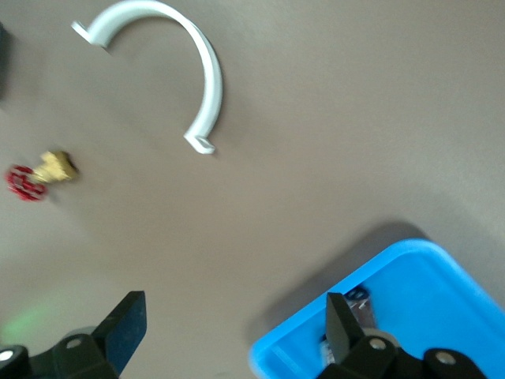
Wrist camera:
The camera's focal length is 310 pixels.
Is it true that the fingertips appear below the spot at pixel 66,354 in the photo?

No

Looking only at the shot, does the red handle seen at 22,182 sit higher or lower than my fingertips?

Higher

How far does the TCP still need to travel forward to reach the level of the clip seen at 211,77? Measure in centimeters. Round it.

16 centimeters

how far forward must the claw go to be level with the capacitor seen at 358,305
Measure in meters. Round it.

0.16 meters

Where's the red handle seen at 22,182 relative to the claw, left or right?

Left

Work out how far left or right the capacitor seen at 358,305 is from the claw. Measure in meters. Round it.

Right: 0.12 meters

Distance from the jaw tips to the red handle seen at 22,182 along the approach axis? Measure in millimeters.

233 millimeters

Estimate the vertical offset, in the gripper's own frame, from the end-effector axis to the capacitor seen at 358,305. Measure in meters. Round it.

Down: 0.07 meters

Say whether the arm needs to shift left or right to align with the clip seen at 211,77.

Left

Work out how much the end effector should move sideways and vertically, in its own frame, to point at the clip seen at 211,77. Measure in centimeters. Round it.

Left: 3 centimeters, then up: 17 centimeters

